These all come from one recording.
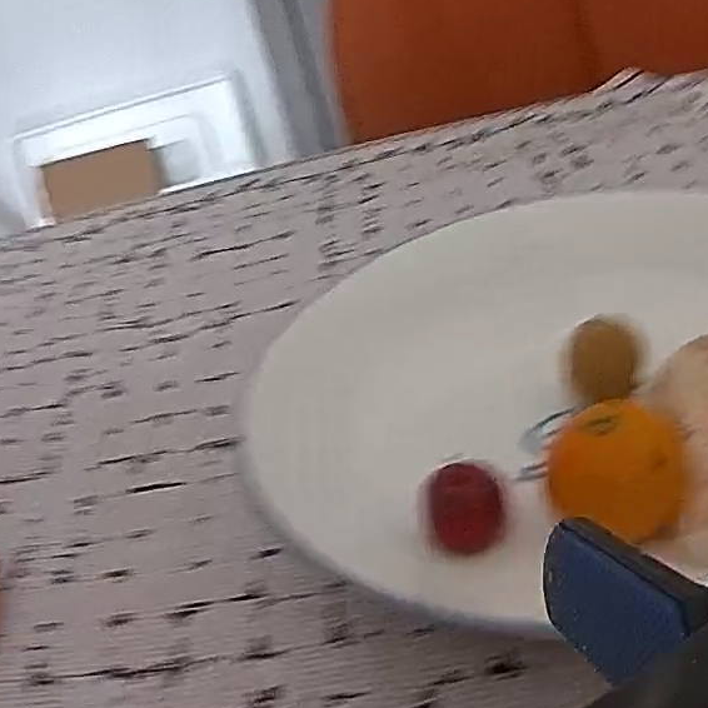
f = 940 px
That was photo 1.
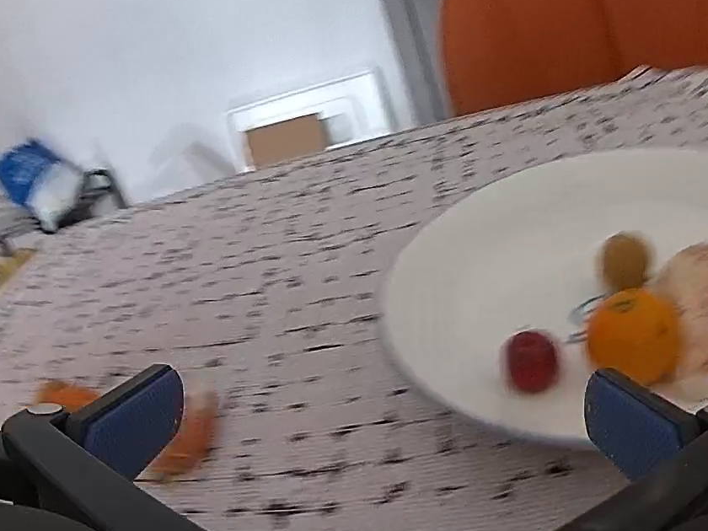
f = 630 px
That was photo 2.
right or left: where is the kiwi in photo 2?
right

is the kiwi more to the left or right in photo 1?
right

